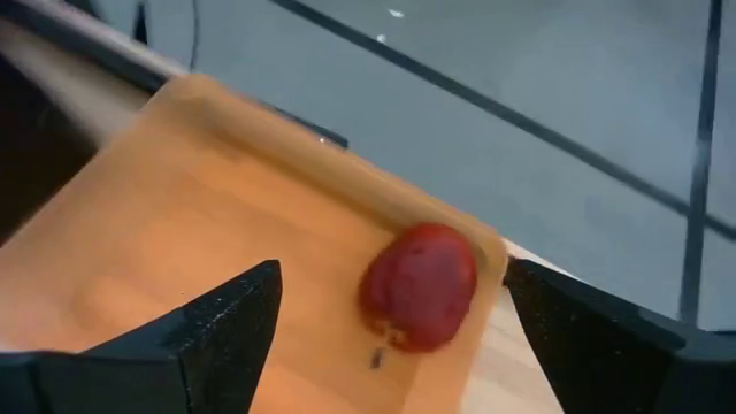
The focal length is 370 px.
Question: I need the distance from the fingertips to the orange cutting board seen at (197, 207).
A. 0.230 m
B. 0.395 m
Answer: A. 0.230 m

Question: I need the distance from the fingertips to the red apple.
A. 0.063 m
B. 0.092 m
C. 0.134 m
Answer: C. 0.134 m

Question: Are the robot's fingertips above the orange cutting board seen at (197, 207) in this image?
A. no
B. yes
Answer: A. no

